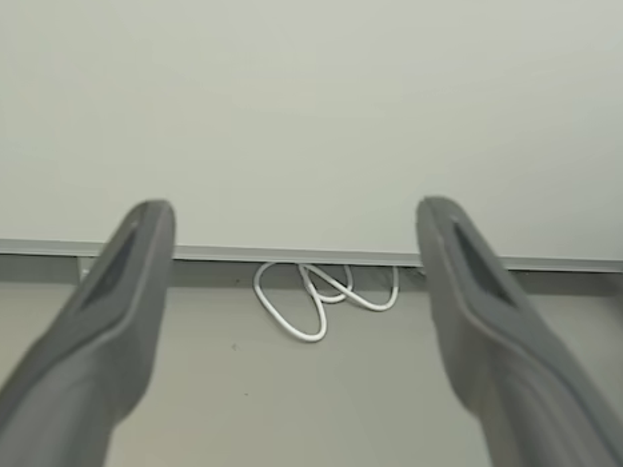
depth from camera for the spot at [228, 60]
682 millimeters.

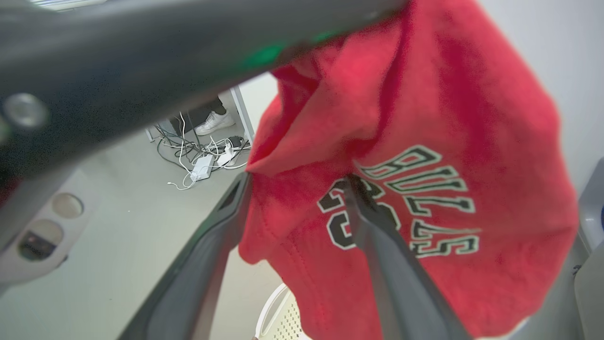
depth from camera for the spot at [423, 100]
73 millimeters.

